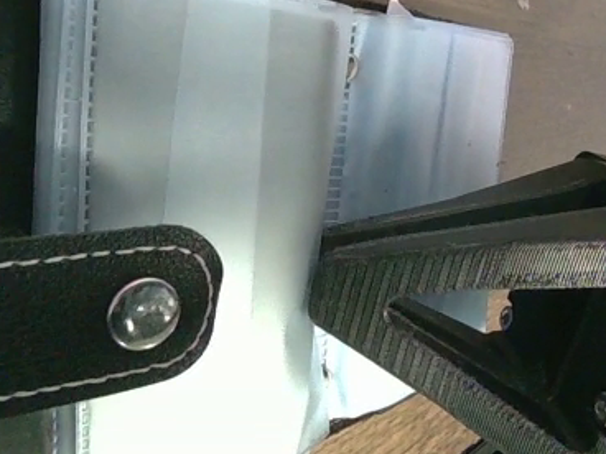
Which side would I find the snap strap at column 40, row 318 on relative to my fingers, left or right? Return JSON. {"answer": "left"}
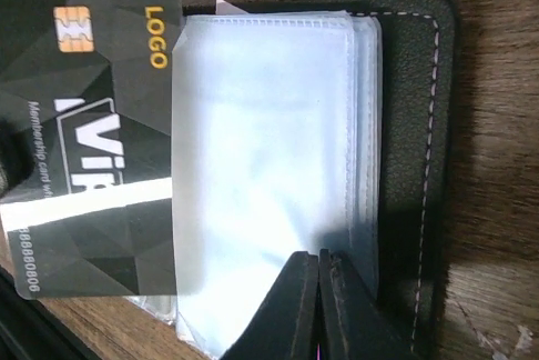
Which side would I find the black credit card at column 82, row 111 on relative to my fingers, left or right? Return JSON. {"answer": "left"}
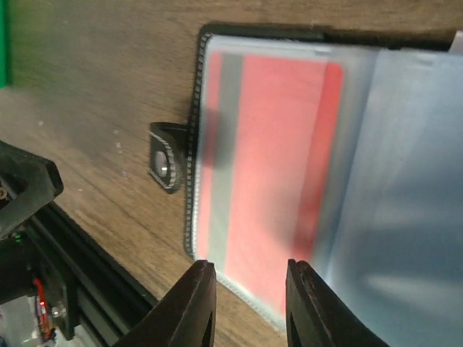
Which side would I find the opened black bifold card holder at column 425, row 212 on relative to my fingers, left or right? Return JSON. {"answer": "right"}
